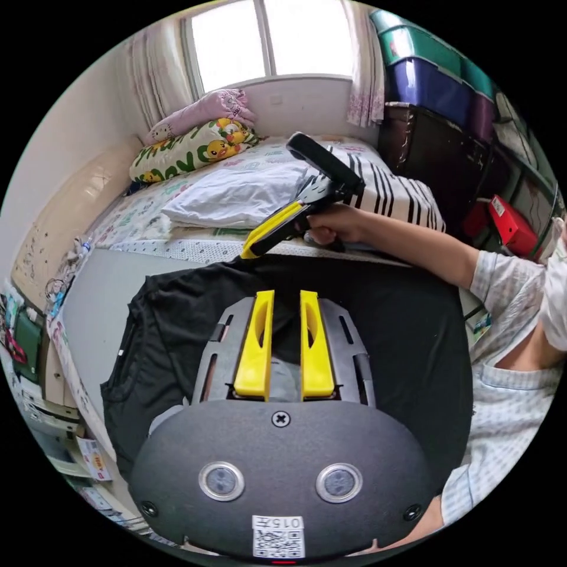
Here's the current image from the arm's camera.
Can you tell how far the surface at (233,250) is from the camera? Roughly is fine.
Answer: 36 centimetres.
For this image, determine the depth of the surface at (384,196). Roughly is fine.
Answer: 29 centimetres.
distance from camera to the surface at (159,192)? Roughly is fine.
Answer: 77 centimetres.
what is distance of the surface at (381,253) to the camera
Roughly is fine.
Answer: 30 centimetres.
